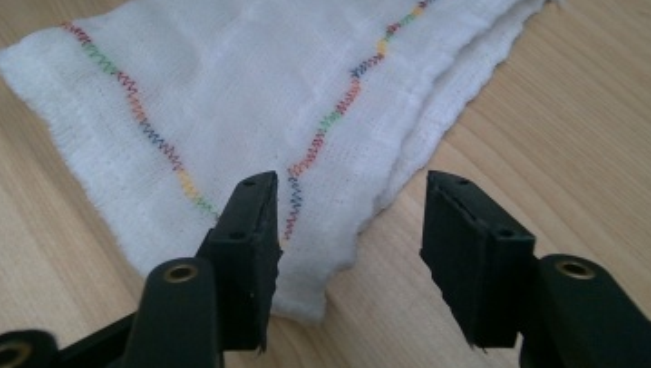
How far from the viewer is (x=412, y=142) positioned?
173 mm

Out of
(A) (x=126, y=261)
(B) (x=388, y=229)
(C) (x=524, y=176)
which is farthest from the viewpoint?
(C) (x=524, y=176)

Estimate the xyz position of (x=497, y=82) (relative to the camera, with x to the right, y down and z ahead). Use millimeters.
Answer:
(88, -52, 200)

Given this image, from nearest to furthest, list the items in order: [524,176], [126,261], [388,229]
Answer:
[126,261] < [388,229] < [524,176]

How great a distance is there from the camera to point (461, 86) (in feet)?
0.631

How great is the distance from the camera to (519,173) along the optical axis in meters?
0.177

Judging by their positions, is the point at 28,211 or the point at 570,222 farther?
the point at 570,222

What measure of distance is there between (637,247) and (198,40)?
0.210 m

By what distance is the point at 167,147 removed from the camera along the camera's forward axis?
0.477 feet

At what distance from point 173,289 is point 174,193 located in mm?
82

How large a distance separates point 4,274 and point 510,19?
258 mm

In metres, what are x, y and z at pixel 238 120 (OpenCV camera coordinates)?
(-0.035, -0.026, 0.157)

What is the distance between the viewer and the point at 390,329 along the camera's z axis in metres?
0.139

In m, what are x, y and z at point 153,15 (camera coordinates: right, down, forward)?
(-0.076, -0.074, 0.170)

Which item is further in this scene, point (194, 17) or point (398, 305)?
point (194, 17)

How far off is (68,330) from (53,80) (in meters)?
0.090

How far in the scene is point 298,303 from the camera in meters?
0.133

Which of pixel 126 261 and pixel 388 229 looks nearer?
pixel 126 261

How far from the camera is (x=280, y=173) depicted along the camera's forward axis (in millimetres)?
150

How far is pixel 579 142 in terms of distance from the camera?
192 millimetres

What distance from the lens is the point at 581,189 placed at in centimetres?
17.9

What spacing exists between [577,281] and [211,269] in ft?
0.199

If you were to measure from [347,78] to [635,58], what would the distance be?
17.8cm
